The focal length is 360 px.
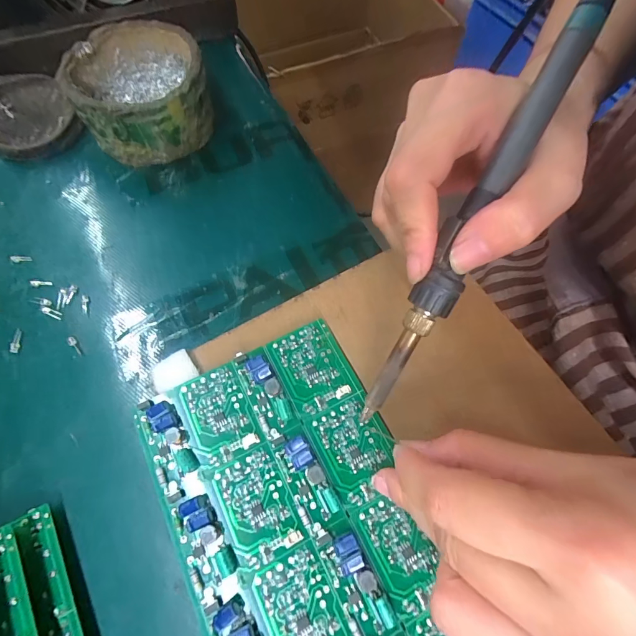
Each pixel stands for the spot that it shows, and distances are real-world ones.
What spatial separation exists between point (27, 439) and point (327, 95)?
0.687m

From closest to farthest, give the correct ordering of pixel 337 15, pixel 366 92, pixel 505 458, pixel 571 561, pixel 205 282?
pixel 571 561 → pixel 505 458 → pixel 205 282 → pixel 366 92 → pixel 337 15

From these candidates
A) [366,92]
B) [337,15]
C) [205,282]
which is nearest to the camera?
[205,282]

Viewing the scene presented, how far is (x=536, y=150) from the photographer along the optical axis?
0.138 m

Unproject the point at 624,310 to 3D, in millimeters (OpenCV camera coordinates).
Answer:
(175, -4, 204)

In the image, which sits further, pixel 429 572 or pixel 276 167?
pixel 276 167

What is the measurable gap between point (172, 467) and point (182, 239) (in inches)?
5.60

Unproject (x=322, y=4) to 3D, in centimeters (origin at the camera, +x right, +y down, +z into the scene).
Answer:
(1.1, -71.2, 81.1)

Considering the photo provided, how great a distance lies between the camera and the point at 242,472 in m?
0.167

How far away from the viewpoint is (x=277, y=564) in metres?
0.153

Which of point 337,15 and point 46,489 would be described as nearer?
point 46,489

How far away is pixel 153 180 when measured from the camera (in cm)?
25.4

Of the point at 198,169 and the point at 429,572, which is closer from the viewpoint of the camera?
the point at 429,572

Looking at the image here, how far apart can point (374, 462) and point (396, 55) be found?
74.9 cm

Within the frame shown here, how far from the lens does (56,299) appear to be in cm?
21.0

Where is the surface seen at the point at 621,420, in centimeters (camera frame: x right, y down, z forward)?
(17.1, 5.8, 20.2)

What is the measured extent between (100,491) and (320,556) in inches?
4.34

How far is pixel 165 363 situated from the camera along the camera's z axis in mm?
190

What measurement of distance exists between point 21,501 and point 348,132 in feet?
2.576

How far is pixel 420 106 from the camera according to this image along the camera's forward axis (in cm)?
15.2

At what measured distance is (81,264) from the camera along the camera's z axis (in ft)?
0.720

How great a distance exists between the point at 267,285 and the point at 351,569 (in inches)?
5.98

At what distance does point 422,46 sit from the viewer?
0.680m
